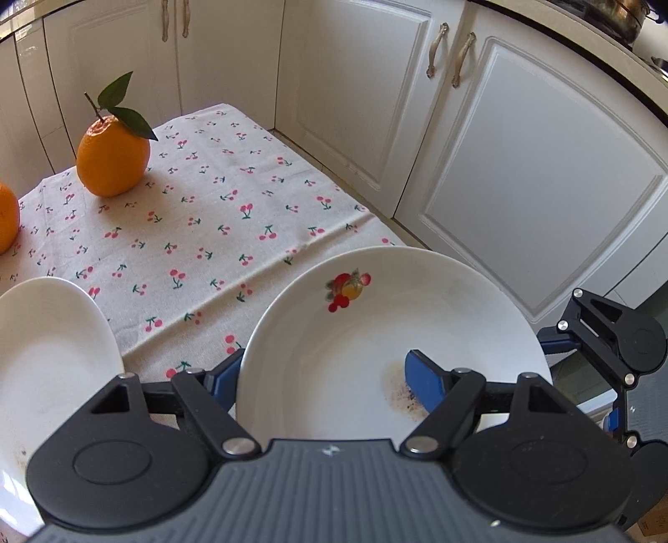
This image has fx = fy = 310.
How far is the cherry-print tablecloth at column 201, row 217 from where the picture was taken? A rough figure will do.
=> 10 inches.
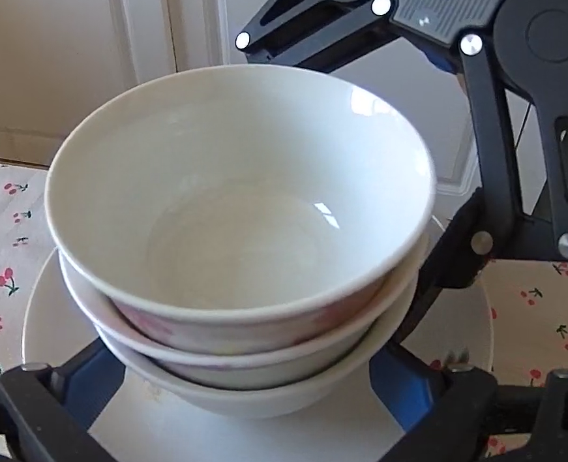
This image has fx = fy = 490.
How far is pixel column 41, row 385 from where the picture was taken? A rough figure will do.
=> 3 inches.
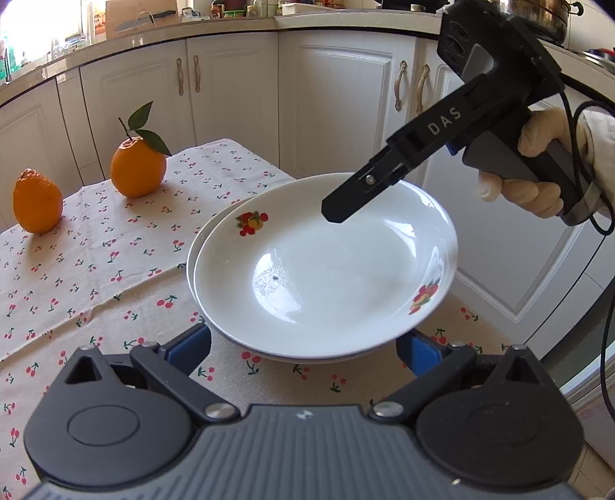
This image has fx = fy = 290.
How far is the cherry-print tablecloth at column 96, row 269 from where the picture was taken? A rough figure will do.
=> 9 inches.
